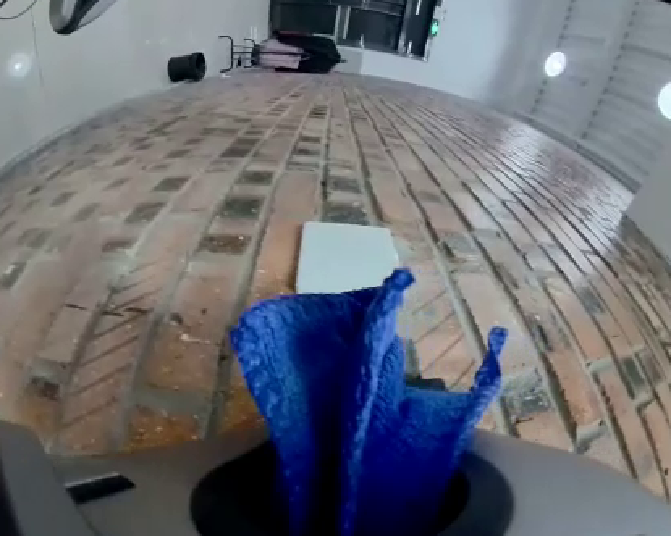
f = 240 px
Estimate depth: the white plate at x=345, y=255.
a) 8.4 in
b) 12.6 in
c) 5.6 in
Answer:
a
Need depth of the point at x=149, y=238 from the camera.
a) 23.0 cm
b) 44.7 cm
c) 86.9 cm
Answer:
a
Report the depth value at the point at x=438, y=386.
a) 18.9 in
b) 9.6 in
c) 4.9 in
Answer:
c
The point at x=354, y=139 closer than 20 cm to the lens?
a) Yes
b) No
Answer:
b
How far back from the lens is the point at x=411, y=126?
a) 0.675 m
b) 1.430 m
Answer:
a
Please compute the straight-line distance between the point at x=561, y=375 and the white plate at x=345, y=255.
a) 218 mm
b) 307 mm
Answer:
a
